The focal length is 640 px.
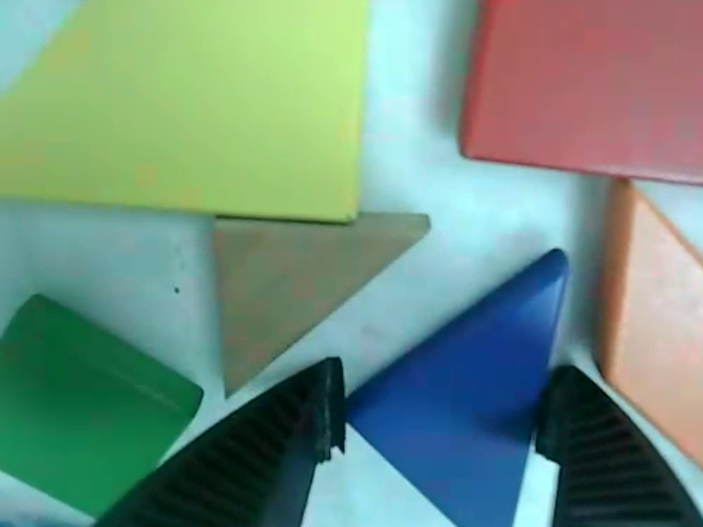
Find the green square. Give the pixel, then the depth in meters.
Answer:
[72,405], 0.114 meters

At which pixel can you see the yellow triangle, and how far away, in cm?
(207, 80), 9.2 cm

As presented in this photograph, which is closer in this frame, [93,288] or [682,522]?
[682,522]

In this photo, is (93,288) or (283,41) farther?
(93,288)

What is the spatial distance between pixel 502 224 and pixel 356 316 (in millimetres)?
30

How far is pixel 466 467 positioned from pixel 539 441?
1.6 cm

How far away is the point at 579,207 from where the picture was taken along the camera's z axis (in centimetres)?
10.1

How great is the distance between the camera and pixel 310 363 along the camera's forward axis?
11.8 cm

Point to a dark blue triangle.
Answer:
(466, 405)

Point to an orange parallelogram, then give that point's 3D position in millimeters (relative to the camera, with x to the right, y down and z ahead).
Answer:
(698,347), at (56, 14, 104)

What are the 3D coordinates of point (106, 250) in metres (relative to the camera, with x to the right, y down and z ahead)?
(-0.042, -0.002, 0.111)

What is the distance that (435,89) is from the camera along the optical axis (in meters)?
0.10

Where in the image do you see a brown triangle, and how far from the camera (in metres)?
(291, 284), 0.105 metres

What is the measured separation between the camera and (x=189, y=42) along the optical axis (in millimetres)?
90

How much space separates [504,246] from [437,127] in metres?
0.02

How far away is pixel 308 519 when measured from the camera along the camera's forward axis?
136mm

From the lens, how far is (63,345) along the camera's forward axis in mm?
109

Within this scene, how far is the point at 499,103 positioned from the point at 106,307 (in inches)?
3.02

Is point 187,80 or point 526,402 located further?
point 526,402

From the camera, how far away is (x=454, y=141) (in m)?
0.10

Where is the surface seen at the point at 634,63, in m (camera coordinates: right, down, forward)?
(0.037, -0.026, 0.085)

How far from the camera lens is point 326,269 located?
103 mm
